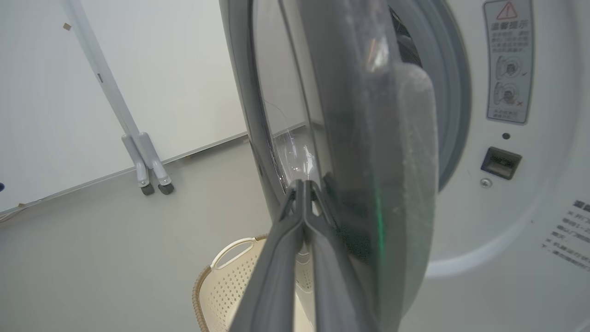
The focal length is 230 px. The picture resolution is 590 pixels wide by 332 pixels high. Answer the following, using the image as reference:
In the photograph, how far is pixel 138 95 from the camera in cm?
96.2

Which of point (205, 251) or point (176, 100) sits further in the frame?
point (176, 100)

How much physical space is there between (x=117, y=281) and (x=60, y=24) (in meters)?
0.915

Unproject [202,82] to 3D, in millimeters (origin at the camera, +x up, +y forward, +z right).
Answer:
(376, 1043, -411)

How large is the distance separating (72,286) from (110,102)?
700mm

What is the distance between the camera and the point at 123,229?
78.1 cm

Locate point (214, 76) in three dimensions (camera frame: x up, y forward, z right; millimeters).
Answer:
(407, 1052, -359)

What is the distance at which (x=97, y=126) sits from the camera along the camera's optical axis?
958 mm

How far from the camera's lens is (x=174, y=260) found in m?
0.645

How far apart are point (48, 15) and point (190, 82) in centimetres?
51.3

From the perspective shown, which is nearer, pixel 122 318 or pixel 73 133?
pixel 122 318

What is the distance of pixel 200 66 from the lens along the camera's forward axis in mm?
1011

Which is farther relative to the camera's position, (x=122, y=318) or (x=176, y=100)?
(x=176, y=100)

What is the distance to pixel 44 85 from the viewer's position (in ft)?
2.708

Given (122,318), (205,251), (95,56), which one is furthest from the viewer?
(95,56)

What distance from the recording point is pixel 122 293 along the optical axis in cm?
57.3

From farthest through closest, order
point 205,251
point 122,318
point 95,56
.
1. point 95,56
2. point 205,251
3. point 122,318

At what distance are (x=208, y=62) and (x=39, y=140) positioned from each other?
0.763 m

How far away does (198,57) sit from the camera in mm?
995

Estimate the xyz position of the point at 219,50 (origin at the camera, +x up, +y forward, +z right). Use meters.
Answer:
(0.511, 1.014, -0.326)

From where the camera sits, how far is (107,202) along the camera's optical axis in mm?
953

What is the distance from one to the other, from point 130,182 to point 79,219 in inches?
10.17

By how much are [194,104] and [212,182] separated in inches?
15.30
